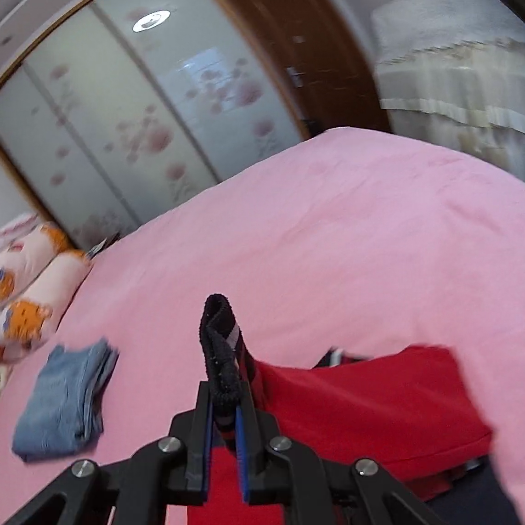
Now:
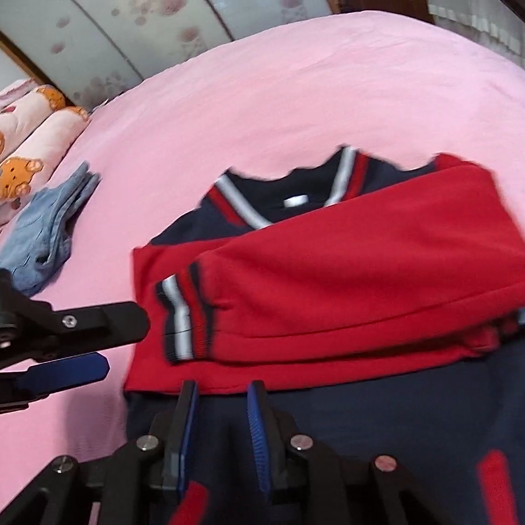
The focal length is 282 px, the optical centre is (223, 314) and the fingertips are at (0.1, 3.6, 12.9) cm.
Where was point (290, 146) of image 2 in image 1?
[287, 349]
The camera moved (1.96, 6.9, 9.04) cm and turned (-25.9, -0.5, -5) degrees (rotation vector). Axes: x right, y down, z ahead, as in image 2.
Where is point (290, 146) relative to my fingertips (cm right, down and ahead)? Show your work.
In image 1: (287, 349)
Lens distortion: too large to triangulate
Estimated depth ≈ 25.7 cm
Right of the camera ≈ 7.2 cm
Down from the camera ≈ -18.1 cm
From the fingertips = (right, down, depth) - fingertips = (7.2, -18.1, 25.7) - (0.1, 3.6, 12.9) = (7.1, -21.7, 12.8) cm
Is that point where the fingertips would close? no
